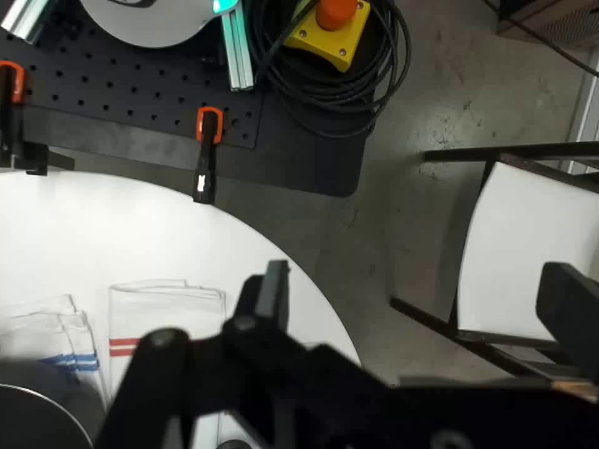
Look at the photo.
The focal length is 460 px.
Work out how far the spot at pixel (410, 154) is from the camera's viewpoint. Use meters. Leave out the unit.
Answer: 1.492
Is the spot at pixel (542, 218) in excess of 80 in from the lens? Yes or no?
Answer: No.
